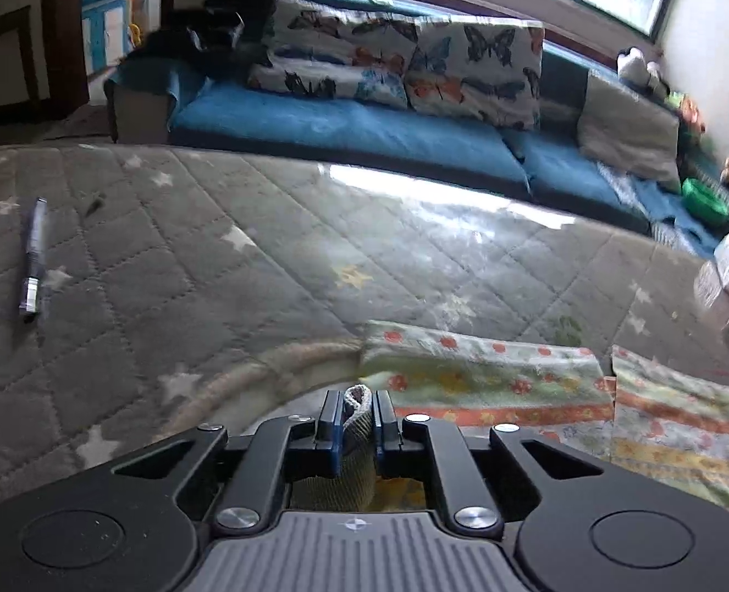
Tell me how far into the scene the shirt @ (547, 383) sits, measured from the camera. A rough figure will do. 23 cm.
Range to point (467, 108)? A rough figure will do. 144 cm.
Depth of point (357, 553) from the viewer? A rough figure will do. 5 cm.
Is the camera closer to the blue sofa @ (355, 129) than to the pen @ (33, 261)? No.
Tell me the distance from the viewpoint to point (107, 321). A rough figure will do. 21 cm.
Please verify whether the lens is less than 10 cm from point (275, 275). No.
